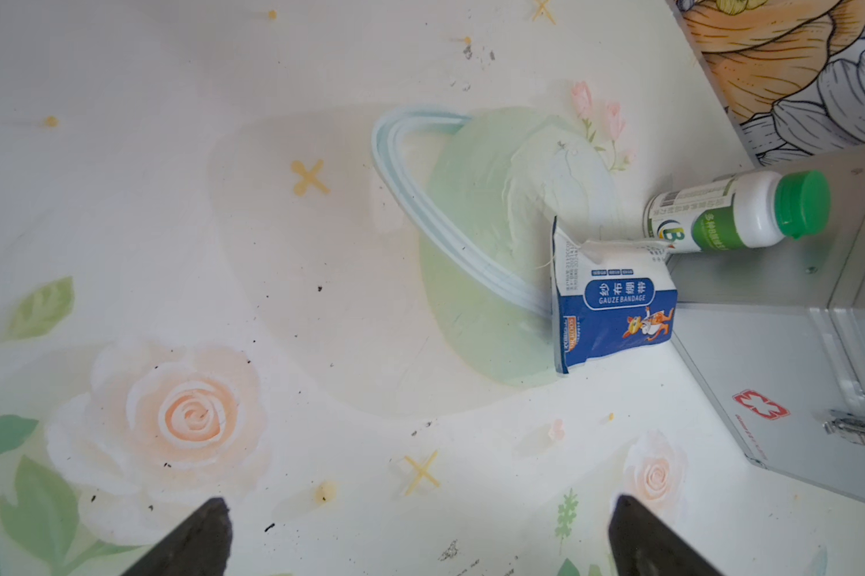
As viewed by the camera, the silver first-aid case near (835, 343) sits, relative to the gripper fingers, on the right.
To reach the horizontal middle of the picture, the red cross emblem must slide left.
